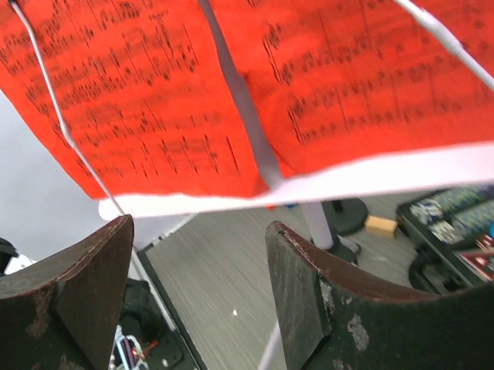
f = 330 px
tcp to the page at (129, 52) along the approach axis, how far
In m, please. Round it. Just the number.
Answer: 0.11
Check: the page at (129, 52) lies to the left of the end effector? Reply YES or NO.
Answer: YES
